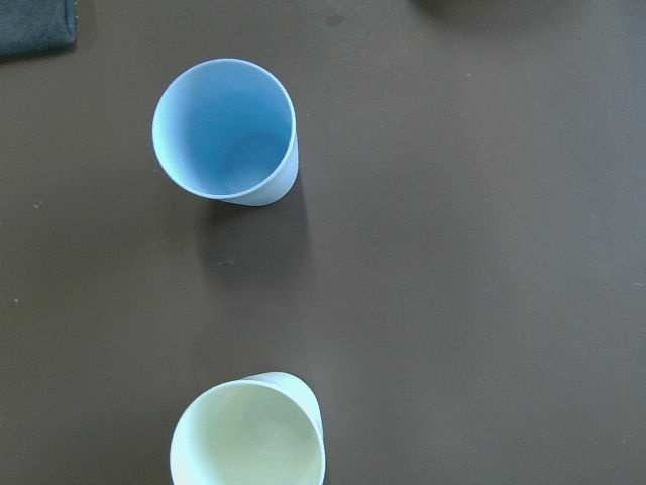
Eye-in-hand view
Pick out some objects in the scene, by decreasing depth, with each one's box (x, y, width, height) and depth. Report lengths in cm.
dark blue cloth: [0, 0, 77, 56], 34.4 cm
blue plastic cup: [152, 59, 146, 147], 31.0 cm
white plastic cup: [170, 372, 155, 113], 30.9 cm

